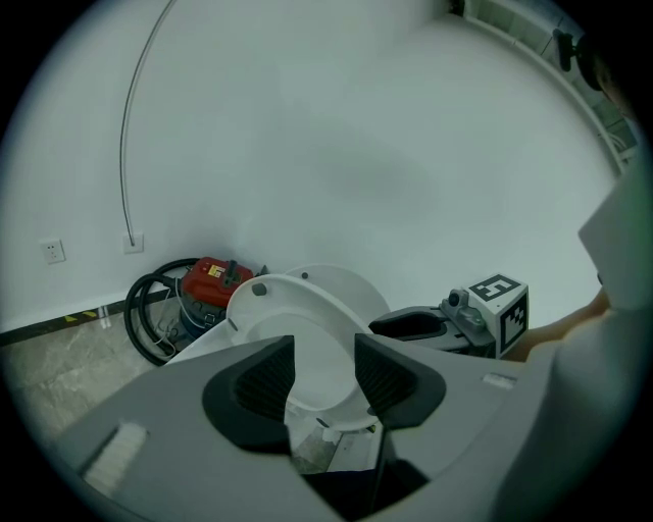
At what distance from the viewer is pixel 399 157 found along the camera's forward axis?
52.6 cm

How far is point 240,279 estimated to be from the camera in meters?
0.594

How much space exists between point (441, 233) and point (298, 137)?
79.6 centimetres

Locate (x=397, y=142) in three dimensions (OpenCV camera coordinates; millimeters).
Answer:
(292, -497, 516)

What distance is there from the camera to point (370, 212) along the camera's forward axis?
60.5cm

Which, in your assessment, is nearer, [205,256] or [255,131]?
[255,131]

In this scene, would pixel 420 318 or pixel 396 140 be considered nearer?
pixel 420 318

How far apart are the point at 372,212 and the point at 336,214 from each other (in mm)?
159

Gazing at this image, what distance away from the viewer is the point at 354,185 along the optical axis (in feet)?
2.009

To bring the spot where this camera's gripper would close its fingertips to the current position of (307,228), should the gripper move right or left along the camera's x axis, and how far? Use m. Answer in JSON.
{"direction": "left", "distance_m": 0.102}

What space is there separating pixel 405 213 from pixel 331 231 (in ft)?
1.056

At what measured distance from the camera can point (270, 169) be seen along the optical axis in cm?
69.3

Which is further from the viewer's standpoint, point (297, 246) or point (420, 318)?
point (297, 246)

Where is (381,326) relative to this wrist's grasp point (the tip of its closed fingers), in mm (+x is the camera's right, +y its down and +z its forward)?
(62, 33, 76)

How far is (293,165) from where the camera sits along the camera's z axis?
70.3 centimetres

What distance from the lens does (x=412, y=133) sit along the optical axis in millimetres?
485

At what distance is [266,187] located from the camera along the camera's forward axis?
75.9 cm

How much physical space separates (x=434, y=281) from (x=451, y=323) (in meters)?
0.467

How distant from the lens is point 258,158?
58.9 cm

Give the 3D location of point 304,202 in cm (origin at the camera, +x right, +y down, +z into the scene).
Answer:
(-10.9, -28.3, 71.0)

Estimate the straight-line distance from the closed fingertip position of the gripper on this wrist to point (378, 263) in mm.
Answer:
552

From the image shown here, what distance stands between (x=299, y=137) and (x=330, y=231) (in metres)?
0.522

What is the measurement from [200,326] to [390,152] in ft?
3.506

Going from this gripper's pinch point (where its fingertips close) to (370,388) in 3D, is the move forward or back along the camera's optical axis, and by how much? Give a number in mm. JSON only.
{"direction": "back", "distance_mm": 35}

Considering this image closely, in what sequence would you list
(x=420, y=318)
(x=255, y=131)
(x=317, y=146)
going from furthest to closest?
1. (x=317, y=146)
2. (x=255, y=131)
3. (x=420, y=318)

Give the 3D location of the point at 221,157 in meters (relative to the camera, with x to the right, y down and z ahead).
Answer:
(-0.405, -0.399, 0.458)

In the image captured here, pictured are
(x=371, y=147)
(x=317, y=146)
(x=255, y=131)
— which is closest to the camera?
(x=255, y=131)
